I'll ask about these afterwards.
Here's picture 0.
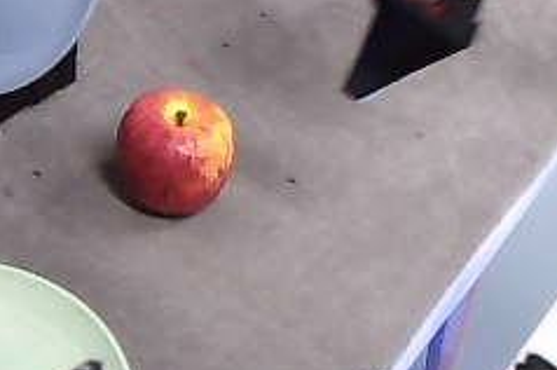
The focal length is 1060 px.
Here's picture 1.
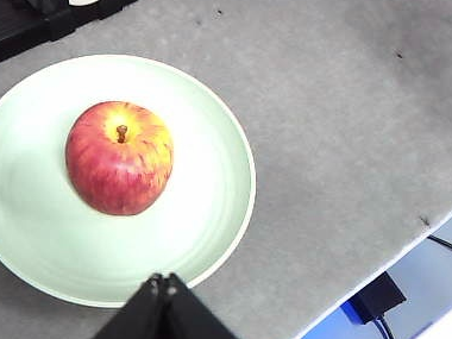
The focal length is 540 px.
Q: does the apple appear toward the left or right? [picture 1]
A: left
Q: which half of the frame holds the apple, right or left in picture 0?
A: left
